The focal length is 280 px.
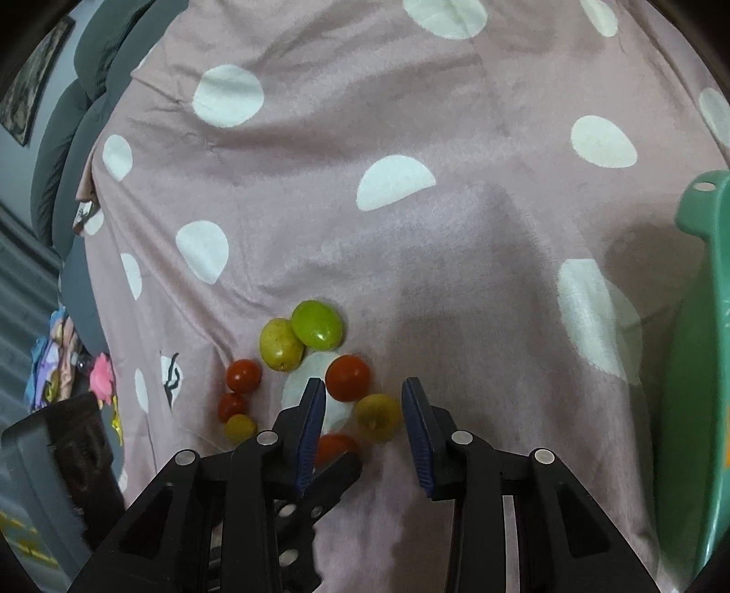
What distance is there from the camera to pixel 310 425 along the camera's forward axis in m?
0.087

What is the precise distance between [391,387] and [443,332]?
0.144 ft

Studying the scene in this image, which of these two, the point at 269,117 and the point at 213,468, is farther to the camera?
the point at 269,117

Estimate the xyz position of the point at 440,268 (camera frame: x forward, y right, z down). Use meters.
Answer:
(0.168, 0.048, -0.027)

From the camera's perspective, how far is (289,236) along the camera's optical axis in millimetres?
228

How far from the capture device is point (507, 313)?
0.422 ft

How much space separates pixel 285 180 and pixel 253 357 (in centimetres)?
16.6

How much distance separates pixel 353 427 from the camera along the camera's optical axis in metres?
0.163

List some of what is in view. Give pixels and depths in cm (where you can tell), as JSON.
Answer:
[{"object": "small yellow-brown round fruit", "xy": [378, 418], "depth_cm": 13.5}, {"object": "green plastic basket", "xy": [698, 365]}]

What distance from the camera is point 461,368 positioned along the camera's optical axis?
0.462 feet

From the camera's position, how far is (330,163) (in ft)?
0.732

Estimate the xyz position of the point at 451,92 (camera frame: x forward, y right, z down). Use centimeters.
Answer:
(16.8, 7.1, -17.8)

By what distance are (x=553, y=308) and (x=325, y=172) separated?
0.694 ft

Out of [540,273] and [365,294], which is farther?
[365,294]

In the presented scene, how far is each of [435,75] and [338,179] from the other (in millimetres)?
127

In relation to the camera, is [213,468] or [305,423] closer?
[213,468]

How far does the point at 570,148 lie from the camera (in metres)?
0.161

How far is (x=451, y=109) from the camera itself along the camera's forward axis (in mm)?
179
